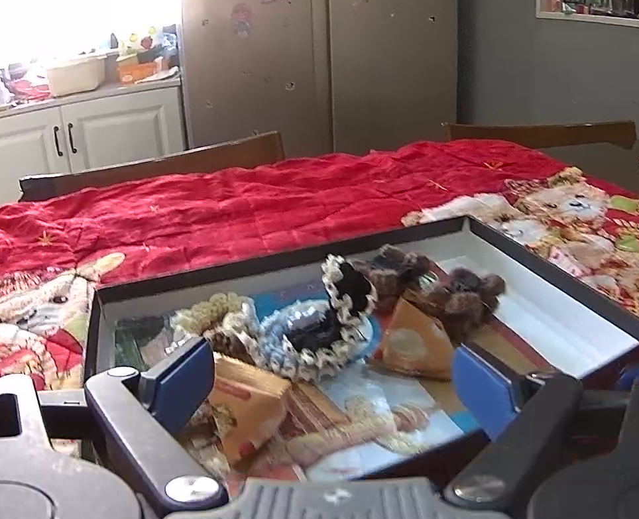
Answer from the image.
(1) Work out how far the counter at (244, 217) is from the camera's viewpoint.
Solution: 53 centimetres.
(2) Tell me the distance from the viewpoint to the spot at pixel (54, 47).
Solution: 182 centimetres.
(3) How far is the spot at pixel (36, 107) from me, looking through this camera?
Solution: 153 centimetres.
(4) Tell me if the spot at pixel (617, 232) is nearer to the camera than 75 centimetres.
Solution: Yes.
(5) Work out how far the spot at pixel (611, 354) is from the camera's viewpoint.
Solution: 28 centimetres.
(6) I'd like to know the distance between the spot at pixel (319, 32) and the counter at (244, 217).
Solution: 107 centimetres.
